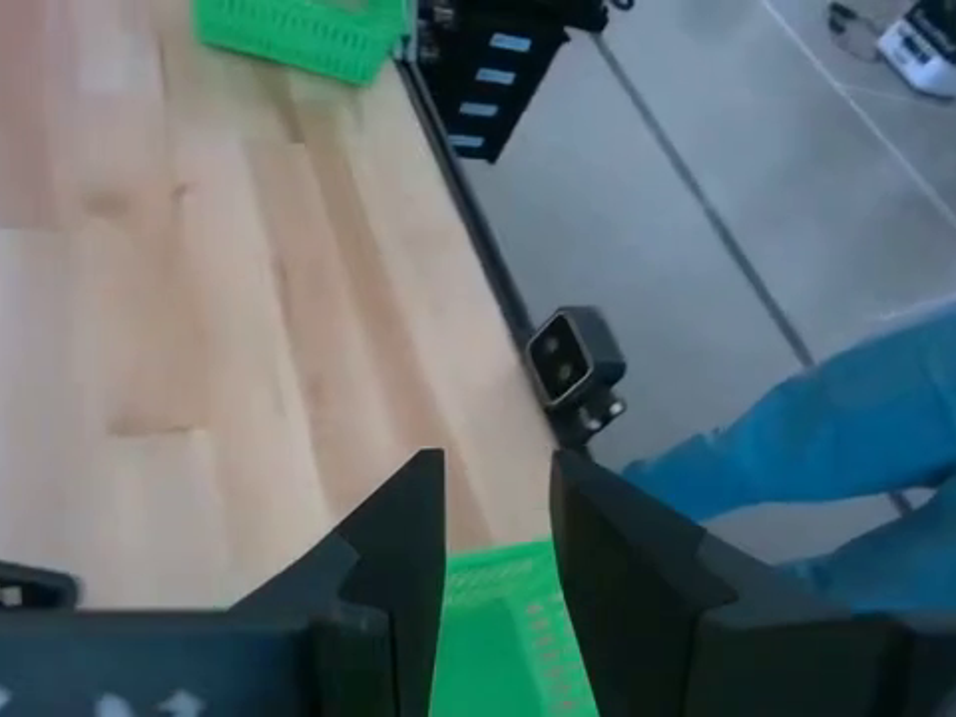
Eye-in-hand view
Q: How far in front of the end effector tip, along its axis, is the green basket at column 327, row 38? Measure in meters. Tell me briefly.
A: Around 0.422 m to go.
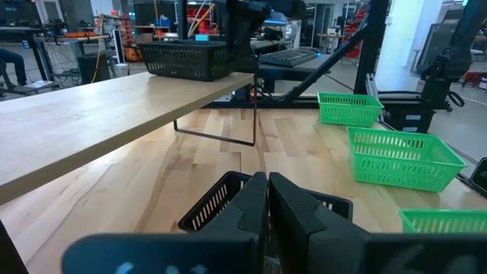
Q: How far in front of the end effector tip, along its axis, is the green basket at column 403, row 167? Measure in meters. Tell me briefly.
A: Around 0.223 m to go.
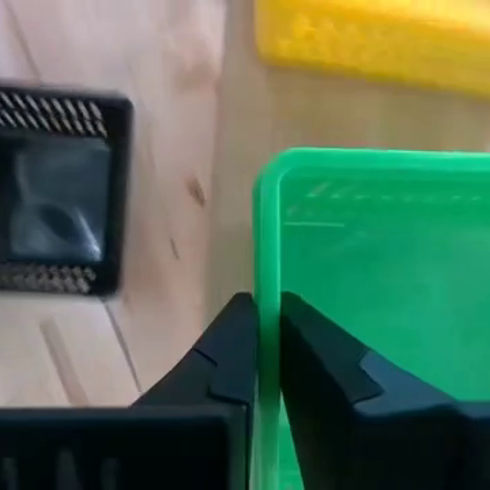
Q: How far in front of the end effector tip, along its axis, is the green basket at column 482, row 259? Measure in meters. Tell me briefly.
A: Around 0.088 m to go.
